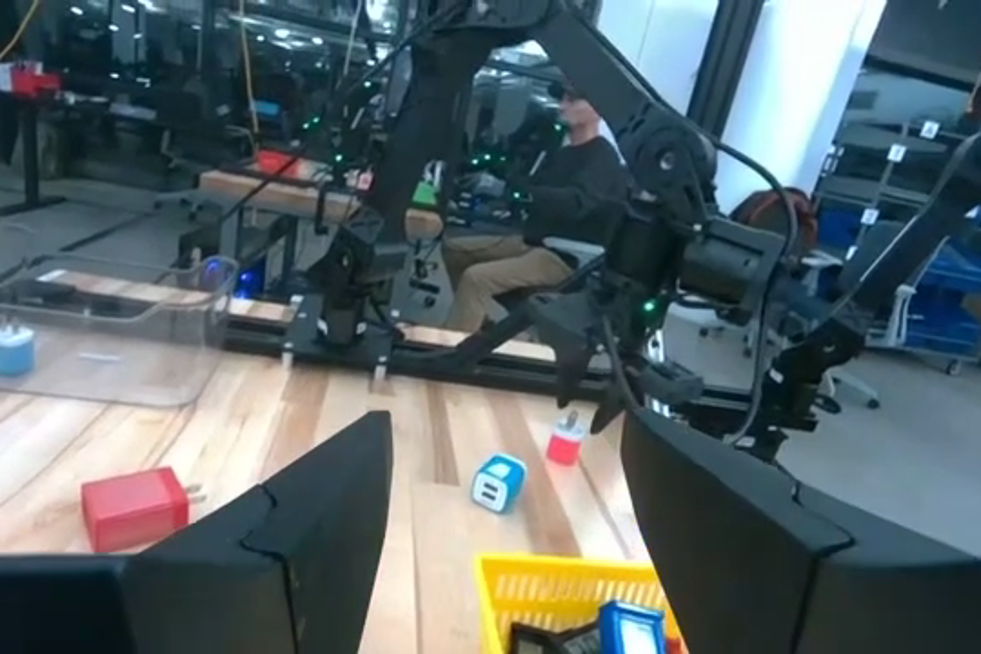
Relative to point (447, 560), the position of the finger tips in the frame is higher.
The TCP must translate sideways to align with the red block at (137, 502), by 22 cm to the left.
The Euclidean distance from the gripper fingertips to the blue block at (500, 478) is 39 cm.
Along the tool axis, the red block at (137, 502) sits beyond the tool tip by 22 cm.
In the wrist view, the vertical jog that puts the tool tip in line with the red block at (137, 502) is 18 cm down.
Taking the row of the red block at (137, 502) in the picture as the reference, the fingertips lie above it.
